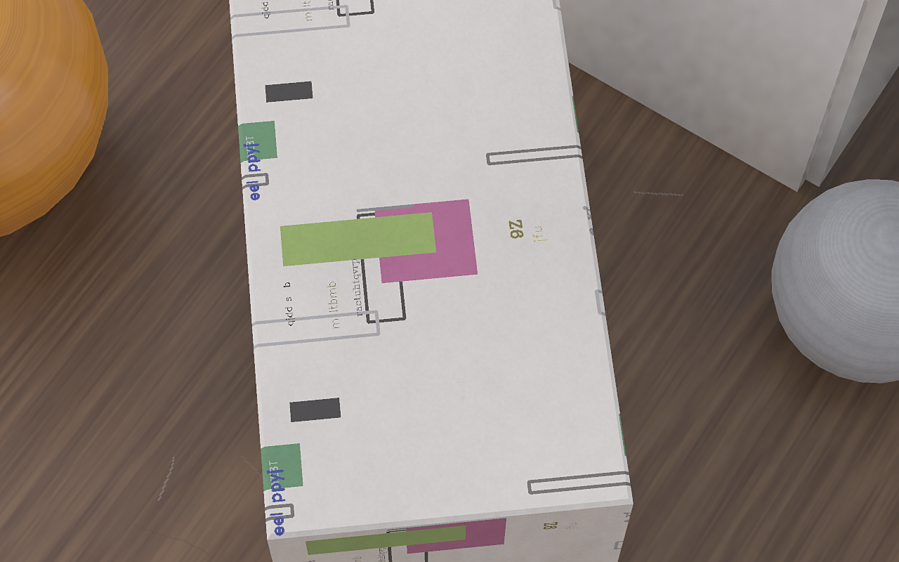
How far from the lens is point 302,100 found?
1.300ft

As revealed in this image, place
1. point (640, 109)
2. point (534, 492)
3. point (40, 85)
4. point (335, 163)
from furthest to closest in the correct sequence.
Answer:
point (640, 109), point (40, 85), point (335, 163), point (534, 492)

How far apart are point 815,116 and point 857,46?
26 millimetres

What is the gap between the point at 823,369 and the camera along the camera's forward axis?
435mm

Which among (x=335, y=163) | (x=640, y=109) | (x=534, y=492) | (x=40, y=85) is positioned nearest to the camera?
(x=534, y=492)

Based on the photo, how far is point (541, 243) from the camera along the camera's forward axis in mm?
384

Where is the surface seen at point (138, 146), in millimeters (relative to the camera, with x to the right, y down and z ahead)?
(-71, -31, 472)

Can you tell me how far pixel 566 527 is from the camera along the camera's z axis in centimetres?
37.3

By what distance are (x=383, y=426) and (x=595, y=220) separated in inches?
4.42

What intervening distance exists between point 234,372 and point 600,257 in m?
0.09

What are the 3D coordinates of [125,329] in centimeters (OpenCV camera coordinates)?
(-7.1, 1.1, 45.3)

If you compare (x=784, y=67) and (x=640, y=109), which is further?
(x=640, y=109)

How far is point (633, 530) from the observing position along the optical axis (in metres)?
0.43

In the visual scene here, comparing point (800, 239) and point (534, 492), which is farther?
point (800, 239)

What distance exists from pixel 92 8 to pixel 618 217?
13.4 centimetres

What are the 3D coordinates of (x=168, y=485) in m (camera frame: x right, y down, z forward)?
(-0.060, 0.043, 0.438)

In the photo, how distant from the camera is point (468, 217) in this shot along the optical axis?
15.20 inches

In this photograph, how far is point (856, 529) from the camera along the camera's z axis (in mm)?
435

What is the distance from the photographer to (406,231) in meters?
0.39

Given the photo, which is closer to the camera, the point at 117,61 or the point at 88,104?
the point at 88,104

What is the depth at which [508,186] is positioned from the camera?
0.39 meters

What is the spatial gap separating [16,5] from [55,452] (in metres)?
0.10

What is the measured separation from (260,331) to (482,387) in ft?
0.14
